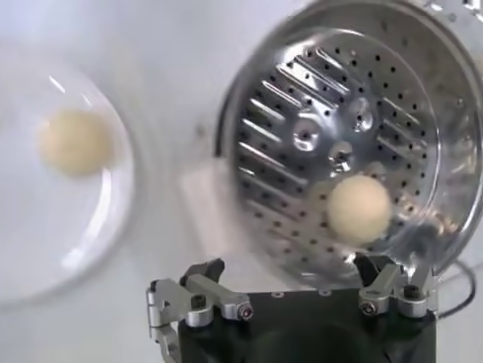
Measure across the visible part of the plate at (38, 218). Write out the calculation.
True size ≈ 30.5 cm
Edge pixels: (44, 56), (44, 293)
Size in pixels = 293 − 56 = 237 px
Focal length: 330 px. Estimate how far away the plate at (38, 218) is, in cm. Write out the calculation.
Distance = focal length × true size / size in pixels = 330 × 30.5 / 237 = 42.5 cm
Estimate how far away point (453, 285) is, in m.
0.592
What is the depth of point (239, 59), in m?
0.489
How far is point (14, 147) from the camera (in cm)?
40.7
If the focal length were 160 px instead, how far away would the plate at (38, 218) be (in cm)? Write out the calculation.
Distance = focal length × true size / size in pixels = 160 × 30.5 / 237 = 20.6 cm
